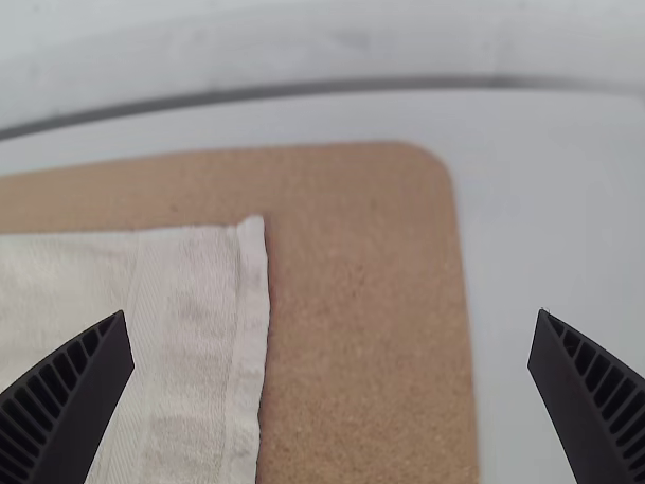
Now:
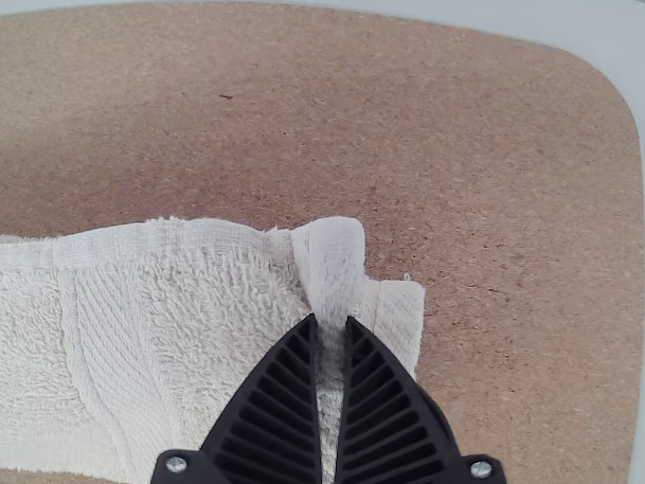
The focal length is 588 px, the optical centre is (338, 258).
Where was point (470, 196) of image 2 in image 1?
[326, 238]
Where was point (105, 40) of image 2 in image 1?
[101, 178]
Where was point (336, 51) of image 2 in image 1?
[242, 169]
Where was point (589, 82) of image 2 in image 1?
[412, 154]
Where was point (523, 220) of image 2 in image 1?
[362, 246]
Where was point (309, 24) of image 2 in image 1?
[226, 156]
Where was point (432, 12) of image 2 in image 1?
[304, 134]
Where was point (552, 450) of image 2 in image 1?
[399, 383]
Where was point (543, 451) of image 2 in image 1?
[392, 384]
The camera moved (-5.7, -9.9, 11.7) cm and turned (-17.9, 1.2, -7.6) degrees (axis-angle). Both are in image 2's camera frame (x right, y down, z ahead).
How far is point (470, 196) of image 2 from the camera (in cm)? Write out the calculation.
Match in image 1: (326, 238)
Lens distortion: small
With the camera's turn undone = (326, 238) rotated by (17.9, -1.2, 7.6) degrees = (328, 44)
Disparity in y = 44 - 196 = -152 px
Pixels from centre = 44 - 258 = -214 px
Depth = (focal length · move down - pixels from centre · move ahead) / disparity = (588 · (-9.9) - (-214) · 11.7) / (-152) = (-5821.2 - (-2503.8)) / (-152) = -3317.4 / (-152) = 21.8 cm
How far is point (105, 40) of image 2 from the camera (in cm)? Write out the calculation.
Match in image 1: (101, 178)
Lens distortion: too large to triangulate
Estimated depth ≈ 24.4 cm
